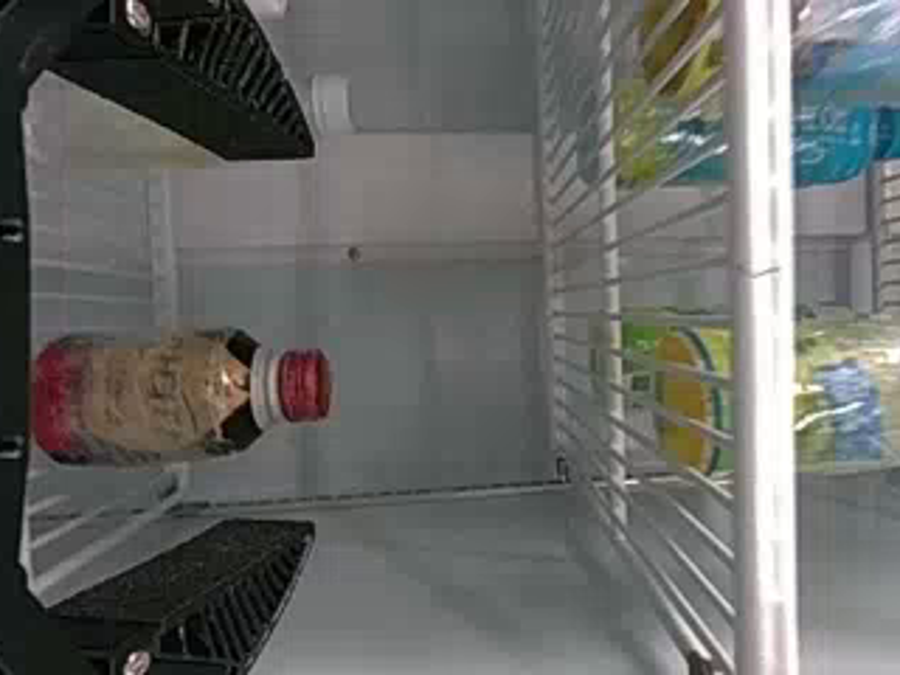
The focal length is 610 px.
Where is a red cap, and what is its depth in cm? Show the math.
Position in the image: (305, 372)
Edges: (305, 352), (305, 420)
Size in pixels = 420 - 352 = 68 px
Actual size: about 3.4 cm
Distance = focal length * actual size / size in pixels = 610 * 3.4 / 68 = 30.5 cm
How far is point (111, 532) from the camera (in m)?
0.355
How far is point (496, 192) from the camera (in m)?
0.476
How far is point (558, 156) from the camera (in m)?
0.454
